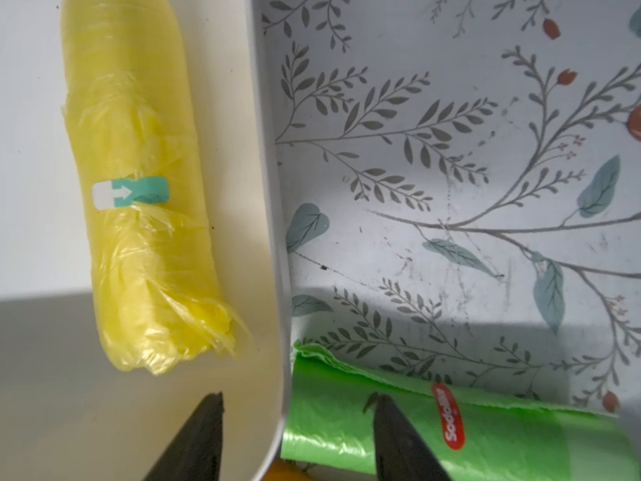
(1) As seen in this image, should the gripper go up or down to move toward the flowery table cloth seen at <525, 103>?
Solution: up
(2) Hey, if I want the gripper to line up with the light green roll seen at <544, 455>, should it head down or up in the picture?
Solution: down
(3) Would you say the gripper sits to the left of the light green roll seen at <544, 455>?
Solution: Yes.
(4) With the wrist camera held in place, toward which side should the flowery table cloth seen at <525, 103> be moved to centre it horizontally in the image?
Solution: left
